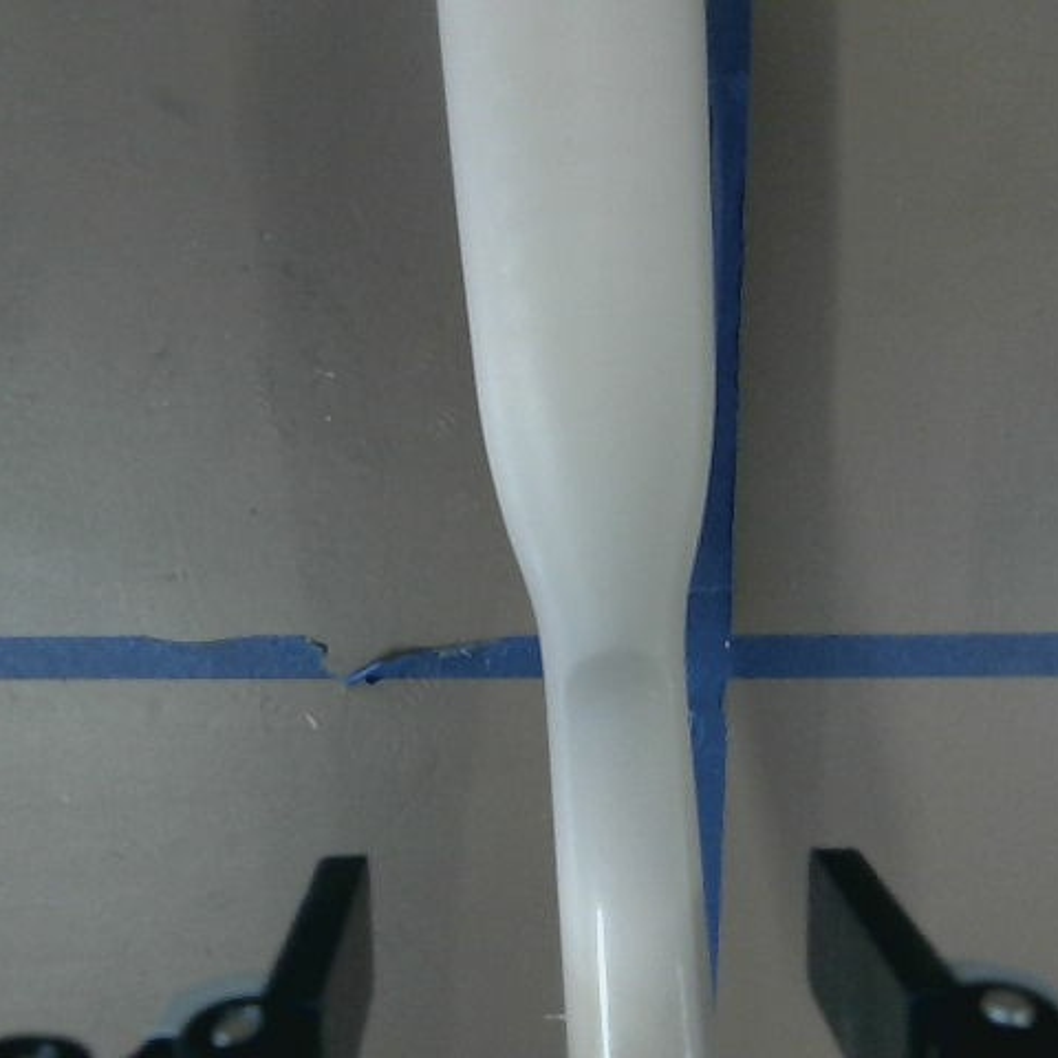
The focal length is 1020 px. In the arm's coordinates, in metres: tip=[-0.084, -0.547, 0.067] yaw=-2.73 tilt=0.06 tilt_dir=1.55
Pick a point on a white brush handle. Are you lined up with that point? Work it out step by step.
White brush handle: pixel (578, 98)
Spot straight below the gripper: (589, 905)
Offset right in the picture: about -0.001 m
Offset up in the picture: about 0.122 m
Picture right, in the arm's axes = (cos(yaw), sin(yaw)) = (cos(-2.73), sin(-2.73)) = (-0.916, -0.400)
Picture up, in the arm's axes = (-sin(yaw), cos(yaw)) = (0.400, -0.916)
Move = offset right * picture right + offset up * picture up = -0.001 * (-0.916, -0.400) + 0.122 * (0.400, -0.916) = (0.050, -0.111) m
Target = tip + move = (-0.084, -0.547) + (0.050, -0.111) = (-0.034, -0.658) m
Distance to move = sqrt(0.050^2 + (-0.111)^2) = 0.122 m
Lined up (within 0.02 m)? 0.122 >= 0.02, so no
